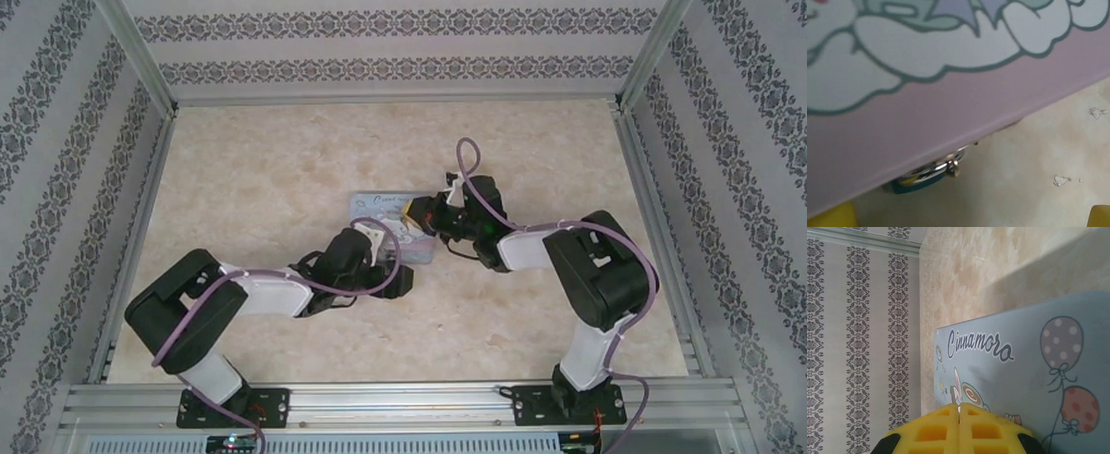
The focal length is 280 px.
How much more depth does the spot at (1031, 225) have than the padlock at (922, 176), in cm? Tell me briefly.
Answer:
The gap is 2.1 cm.
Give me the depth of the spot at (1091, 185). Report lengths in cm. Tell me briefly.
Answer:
Approximately 15.1 cm.
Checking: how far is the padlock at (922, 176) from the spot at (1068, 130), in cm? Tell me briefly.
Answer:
About 8.9 cm.
